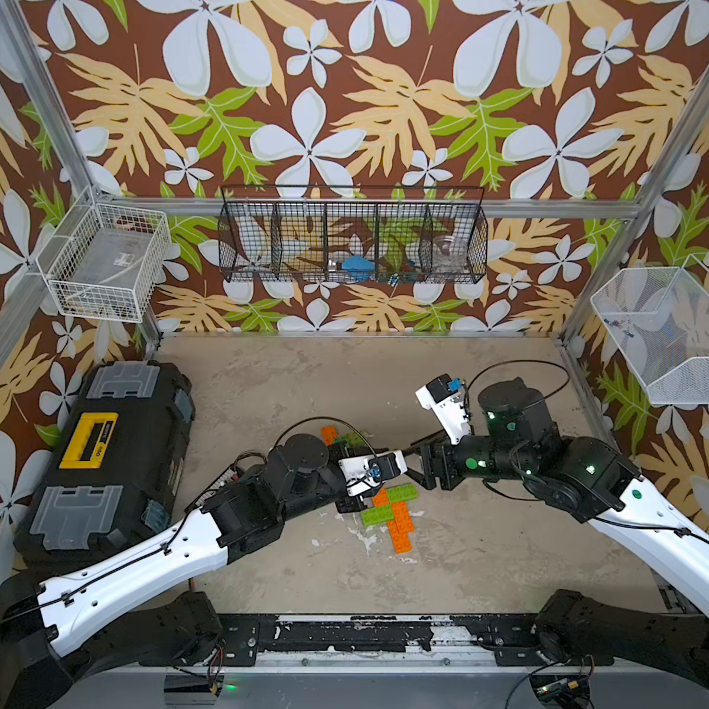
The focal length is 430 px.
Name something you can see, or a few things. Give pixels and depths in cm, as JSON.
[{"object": "black base rail", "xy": [514, 639], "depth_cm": 75.7}, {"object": "black yellow toolbox", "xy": [110, 487], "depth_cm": 74.4}, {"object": "black wire basket", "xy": [414, 234], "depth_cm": 98.8}, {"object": "white wire basket", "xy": [101, 262], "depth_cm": 86.8}, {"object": "white mesh basket", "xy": [667, 324], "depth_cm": 89.5}]
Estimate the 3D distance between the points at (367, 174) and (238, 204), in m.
0.281
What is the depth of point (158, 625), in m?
0.587
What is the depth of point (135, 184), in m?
0.929
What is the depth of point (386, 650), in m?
0.755
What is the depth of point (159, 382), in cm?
90.7
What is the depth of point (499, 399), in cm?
50.6
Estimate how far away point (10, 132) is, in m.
0.728
